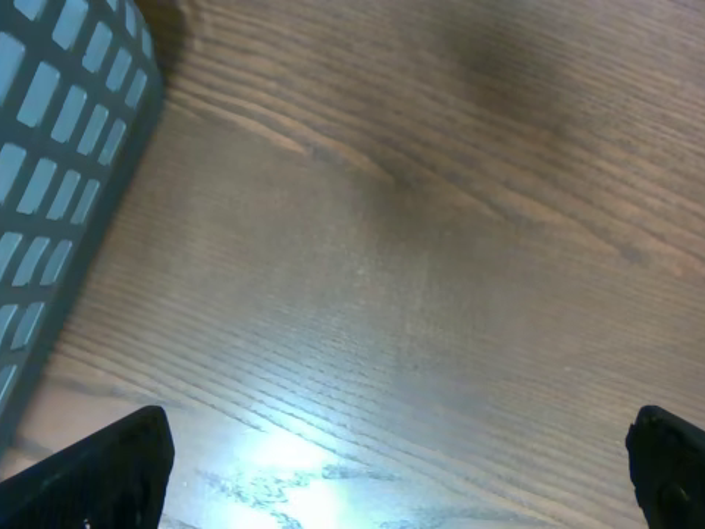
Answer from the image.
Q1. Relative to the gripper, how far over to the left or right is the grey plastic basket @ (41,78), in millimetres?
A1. Left: 145 mm.

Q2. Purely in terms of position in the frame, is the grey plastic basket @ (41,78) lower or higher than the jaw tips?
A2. Higher.

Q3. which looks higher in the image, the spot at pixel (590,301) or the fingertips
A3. The spot at pixel (590,301).

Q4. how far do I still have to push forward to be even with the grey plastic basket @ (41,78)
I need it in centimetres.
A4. 13.8 cm.

